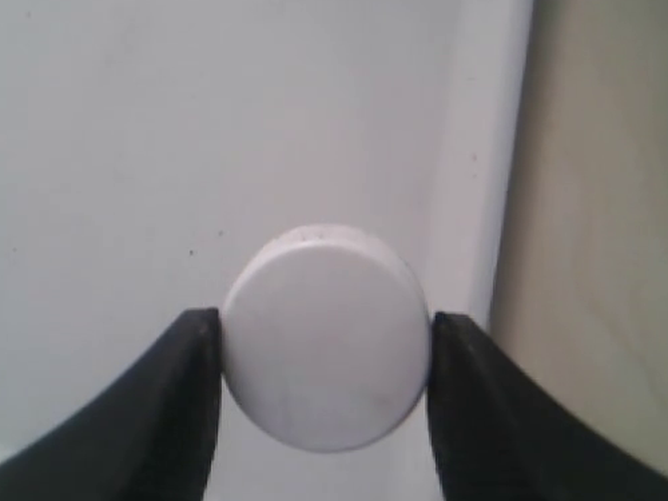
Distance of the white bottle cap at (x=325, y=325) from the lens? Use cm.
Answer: 10.8 cm.
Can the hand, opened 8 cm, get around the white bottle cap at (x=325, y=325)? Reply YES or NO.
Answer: YES.
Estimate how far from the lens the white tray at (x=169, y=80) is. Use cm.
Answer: 20.5 cm.
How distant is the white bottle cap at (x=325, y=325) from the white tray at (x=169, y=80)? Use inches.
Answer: 4.8 in.
